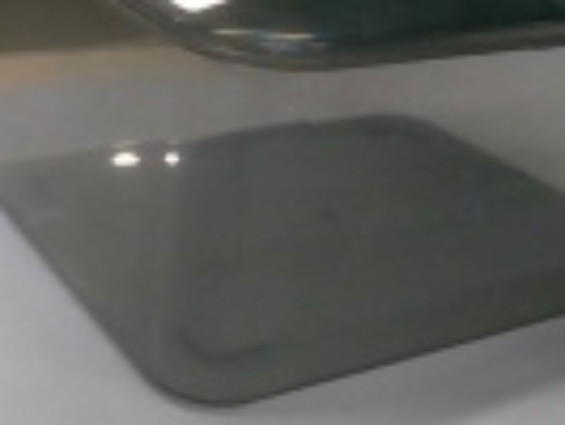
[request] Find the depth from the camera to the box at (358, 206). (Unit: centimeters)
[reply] Around 23.7 cm.
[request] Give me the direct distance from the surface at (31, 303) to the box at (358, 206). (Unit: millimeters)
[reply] My estimate is 103 mm.
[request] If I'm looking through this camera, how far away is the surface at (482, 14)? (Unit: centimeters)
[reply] It's about 23.3 cm away.
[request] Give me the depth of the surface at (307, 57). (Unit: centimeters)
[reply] The depth is 20.4 cm.
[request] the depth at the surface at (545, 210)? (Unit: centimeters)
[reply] Depth: 28.4 cm.
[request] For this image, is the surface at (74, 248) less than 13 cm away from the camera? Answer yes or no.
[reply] No
